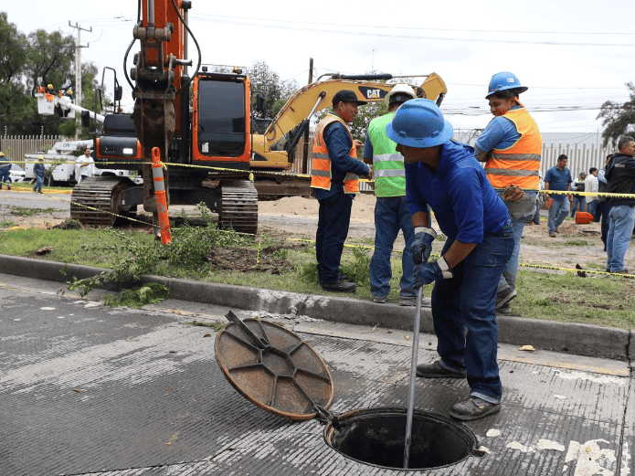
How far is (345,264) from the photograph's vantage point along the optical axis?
699cm

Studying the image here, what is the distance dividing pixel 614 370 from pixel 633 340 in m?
0.39

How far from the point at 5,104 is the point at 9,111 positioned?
154 centimetres

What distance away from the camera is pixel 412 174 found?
384 centimetres

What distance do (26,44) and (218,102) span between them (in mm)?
52987

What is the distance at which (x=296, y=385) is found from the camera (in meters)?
3.76

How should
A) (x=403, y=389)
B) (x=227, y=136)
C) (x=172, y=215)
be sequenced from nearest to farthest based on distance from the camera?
(x=403, y=389) → (x=227, y=136) → (x=172, y=215)

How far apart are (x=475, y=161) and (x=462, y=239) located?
1.45ft

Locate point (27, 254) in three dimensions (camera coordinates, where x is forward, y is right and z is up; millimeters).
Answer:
(8253, -3516, -200)

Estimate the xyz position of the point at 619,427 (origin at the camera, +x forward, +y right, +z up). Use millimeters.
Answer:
(3440, 1615, -1011)

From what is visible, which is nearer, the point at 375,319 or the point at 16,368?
the point at 16,368

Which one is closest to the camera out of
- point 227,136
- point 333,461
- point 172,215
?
point 333,461

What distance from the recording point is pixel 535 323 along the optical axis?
501cm

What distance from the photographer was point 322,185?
6230 millimetres

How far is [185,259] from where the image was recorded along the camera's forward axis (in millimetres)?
7241

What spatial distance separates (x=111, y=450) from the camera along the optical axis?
3146mm

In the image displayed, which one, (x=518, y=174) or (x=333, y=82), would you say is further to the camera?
(x=333, y=82)

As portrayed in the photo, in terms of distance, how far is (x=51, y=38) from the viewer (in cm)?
6371

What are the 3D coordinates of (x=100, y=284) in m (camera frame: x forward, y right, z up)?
(6.84, -2.20, -0.47)

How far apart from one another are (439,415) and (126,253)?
15.5ft

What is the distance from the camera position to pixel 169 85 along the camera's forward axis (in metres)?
8.47

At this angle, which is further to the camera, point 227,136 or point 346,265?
point 227,136

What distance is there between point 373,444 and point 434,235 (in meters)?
1.22
